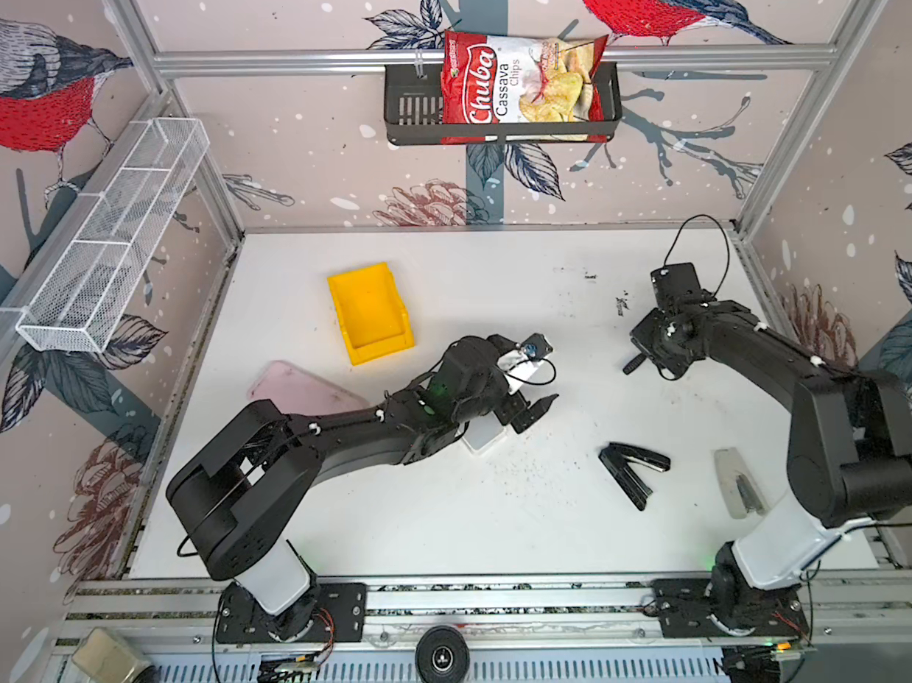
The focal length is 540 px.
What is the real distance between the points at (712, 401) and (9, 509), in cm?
105.5
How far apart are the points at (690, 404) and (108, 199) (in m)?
1.012
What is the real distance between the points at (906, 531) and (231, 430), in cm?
100.7
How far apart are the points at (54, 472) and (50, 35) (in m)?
0.619
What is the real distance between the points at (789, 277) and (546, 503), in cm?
71.2
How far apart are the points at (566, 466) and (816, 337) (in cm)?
56.7
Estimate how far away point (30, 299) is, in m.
0.656
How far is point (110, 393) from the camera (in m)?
0.857
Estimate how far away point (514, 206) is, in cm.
124.1
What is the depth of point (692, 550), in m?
0.803
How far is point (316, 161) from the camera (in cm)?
113.4
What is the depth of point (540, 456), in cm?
89.6
